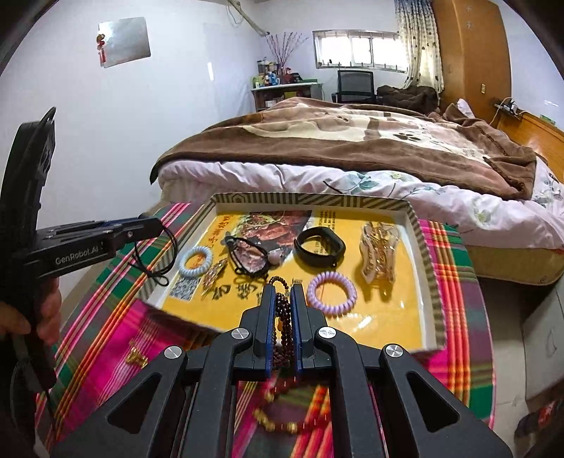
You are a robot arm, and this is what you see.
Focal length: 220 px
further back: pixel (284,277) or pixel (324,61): pixel (324,61)
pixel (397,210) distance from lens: 0.298 meters
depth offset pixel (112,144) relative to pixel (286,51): -1.024 meters
